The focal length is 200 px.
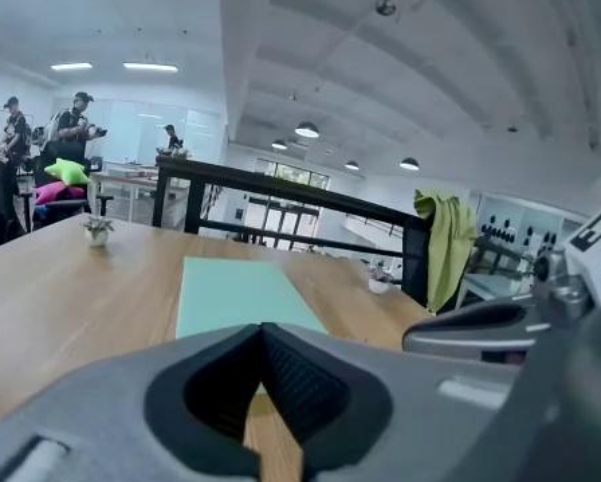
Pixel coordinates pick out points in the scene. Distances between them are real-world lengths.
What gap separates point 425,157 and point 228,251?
23.262ft

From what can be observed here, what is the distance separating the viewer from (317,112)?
516.8 cm

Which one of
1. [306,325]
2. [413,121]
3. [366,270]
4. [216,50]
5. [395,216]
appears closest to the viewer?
[306,325]

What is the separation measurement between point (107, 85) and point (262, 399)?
670.7 centimetres

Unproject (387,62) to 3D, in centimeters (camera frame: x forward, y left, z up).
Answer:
(292.9, -177.6, 324.5)

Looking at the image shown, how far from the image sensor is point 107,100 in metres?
2.920

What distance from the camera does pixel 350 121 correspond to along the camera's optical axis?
17.942 ft

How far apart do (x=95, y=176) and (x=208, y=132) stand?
147.39 inches

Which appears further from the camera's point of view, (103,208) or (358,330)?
(103,208)

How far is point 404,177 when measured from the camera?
21.727ft

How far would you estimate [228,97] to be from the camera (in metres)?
2.669

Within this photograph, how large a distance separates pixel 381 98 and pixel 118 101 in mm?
6554

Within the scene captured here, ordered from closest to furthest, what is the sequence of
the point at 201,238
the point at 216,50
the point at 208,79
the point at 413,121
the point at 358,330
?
the point at 358,330, the point at 201,238, the point at 216,50, the point at 208,79, the point at 413,121

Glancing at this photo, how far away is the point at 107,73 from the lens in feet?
8.420

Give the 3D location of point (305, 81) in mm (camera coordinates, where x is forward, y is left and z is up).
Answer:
(3893, -246, 3644)

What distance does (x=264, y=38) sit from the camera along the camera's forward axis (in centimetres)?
262.1

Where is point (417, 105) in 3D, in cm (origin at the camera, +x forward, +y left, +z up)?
(404.5, -294.0, 312.7)

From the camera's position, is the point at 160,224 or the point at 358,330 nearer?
the point at 358,330

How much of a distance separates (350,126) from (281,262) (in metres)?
6.419

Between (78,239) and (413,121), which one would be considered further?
(413,121)

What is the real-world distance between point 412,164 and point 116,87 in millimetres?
8067

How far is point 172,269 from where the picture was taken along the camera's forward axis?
1.392 ft

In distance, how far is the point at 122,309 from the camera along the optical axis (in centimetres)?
25.2
